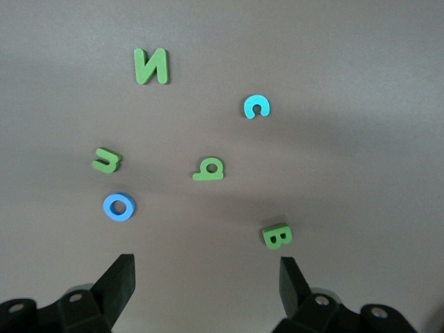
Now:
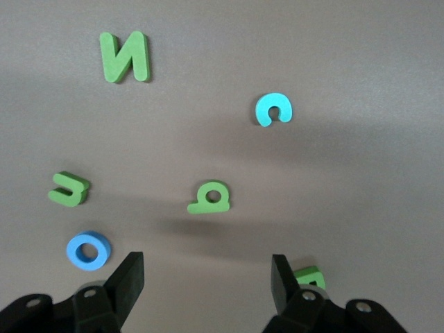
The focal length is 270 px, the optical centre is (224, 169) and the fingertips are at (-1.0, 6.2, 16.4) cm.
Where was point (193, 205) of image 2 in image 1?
[197, 174]
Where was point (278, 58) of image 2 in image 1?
[261, 70]
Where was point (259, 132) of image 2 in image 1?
[245, 123]
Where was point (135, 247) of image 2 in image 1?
[153, 205]
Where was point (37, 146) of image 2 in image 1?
[84, 128]
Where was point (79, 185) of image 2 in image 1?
[114, 157]
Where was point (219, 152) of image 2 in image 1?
[217, 136]
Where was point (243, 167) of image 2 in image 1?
[234, 147]
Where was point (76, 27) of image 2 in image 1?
[116, 43]
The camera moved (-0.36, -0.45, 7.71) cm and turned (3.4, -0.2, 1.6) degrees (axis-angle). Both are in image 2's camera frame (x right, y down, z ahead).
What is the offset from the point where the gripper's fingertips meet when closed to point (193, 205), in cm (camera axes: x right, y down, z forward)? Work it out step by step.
Same point in image 1: (197, 174)
Lens distortion: small
Corrected for the turn = (197, 174) rotated by (-3.4, 0.2, -1.6) degrees = (198, 191)
Disparity in y = 191 - 205 = -14 px
Pixels from centre = 191 - 169 = 22 px
Depth = (focal length * move down - pixels from centre * move ahead) / disparity = (270 * (-0.45) - 22 * 7.71) / (-14) = (-121.5 - 169.62) / (-14) = -291.12 / (-14) = 20.8 cm
Right of the camera = (x - centre x) * depth / focal length = (193 - 224) * 20.8 / 270 = -2.4 cm
Down from the camera = (y - centre y) * depth / focal length = (205 - 169) * 20.8 / 270 = 2.8 cm
From the fingertips = (right, down, depth) - fingertips = (-2.4, 2.8, 20.8) - (-1.0, 6.2, 16.4) = (-1.4, -3.4, 4.4) cm
Between the fingers? no
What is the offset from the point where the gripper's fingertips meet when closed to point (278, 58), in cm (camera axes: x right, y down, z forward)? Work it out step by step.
Same point in image 1: (261, 70)
Lens distortion: small
Corrected for the turn = (261, 70) rotated by (-3.4, 0.2, -1.6) degrees = (259, 87)
Disparity in y = 87 - 58 = 29 px
Pixels from centre = 87 - 169 = -82 px
Depth = (focal length * move down - pixels from centre * move ahead) / disparity = (270 * (-0.45) - (-82) * 7.71) / 29 = (-121.5 - (-632.22)) / 29 = 510.72 / 29 = 17.6 cm
Right of the camera = (x - centre x) * depth / focal length = (278 - 224) * 17.6 / 270 = 3.5 cm
Down from the camera = (y - centre y) * depth / focal length = (58 - 169) * 17.6 / 270 = -7.2 cm
From the fingertips = (right, down, depth) - fingertips = (3.5, -7.2, 17.6) - (-1.0, 6.2, 16.4) = (4.5, -13.4, 1.2) cm
Between the fingers? no
